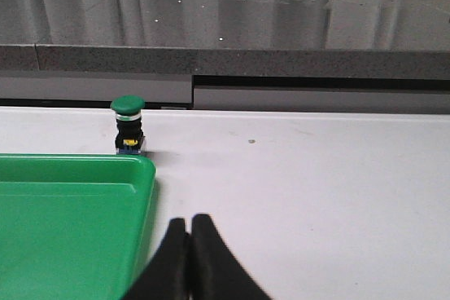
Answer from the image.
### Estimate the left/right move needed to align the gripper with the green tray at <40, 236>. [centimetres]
13.8 cm to the left

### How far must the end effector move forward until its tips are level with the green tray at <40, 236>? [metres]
around 0.218 m

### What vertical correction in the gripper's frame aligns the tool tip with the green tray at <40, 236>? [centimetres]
14.4 cm down

